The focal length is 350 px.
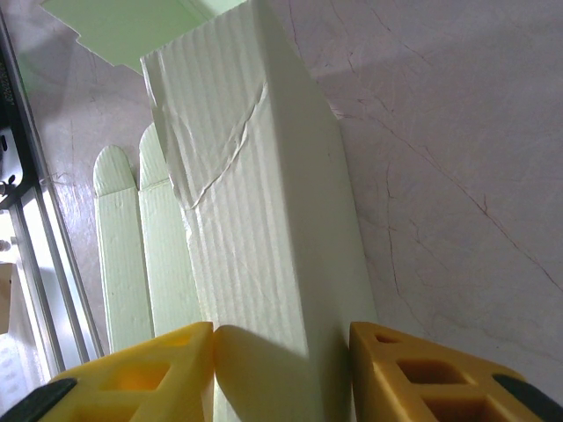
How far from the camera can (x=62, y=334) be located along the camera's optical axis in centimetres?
26.6

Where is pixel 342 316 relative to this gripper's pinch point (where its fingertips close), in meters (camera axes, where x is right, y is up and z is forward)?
(0.017, 0.005, 0.006)

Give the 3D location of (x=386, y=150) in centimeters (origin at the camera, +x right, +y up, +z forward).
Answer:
(5.2, 2.9, 16.3)

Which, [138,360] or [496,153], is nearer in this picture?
[138,360]

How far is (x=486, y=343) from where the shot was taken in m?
0.14

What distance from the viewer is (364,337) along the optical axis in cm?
8.0

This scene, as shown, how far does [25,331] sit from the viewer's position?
284 millimetres

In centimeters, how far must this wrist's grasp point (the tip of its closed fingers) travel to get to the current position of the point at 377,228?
8.9

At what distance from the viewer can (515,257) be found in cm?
13.9

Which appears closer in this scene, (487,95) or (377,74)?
(487,95)

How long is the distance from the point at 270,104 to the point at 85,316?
0.25 metres

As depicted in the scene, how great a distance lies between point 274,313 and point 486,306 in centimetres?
11.1

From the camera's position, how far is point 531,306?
13.6 centimetres

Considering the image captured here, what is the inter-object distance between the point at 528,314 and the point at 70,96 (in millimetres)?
324

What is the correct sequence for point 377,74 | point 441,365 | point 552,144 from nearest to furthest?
1. point 441,365
2. point 552,144
3. point 377,74

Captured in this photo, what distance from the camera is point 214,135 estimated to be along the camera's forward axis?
84 mm

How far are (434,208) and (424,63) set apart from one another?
6.7 centimetres

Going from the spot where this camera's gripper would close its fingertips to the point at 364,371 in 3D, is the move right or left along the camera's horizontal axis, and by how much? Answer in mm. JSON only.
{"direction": "right", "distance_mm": 18}

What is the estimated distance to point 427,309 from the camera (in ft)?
0.50

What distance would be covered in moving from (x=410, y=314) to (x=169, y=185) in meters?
0.16

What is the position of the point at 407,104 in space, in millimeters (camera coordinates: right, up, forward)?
(60, 50, 159)

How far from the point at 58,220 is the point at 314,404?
0.892 feet

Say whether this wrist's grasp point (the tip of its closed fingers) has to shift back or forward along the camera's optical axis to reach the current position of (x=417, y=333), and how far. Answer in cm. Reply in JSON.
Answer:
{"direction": "forward", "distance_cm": 6.1}

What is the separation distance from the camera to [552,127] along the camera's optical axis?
135mm

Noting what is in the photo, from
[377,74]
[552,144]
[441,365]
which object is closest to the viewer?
[441,365]

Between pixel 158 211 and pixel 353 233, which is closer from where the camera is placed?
pixel 353 233

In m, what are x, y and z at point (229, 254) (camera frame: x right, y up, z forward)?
(-0.012, -0.010, 0.083)
